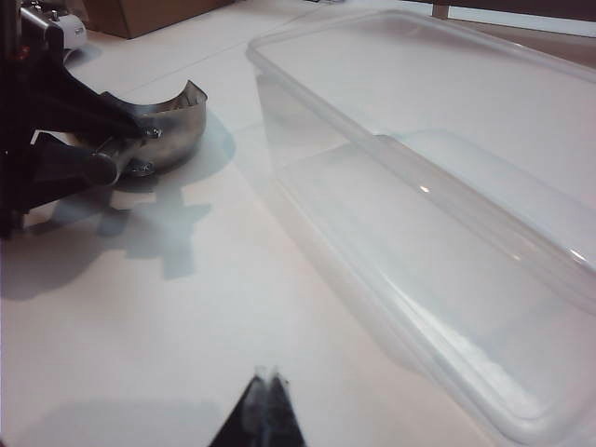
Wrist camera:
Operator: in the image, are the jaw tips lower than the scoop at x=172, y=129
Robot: yes
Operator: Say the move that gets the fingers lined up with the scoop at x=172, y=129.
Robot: left by 9.3 cm, up by 1.4 cm
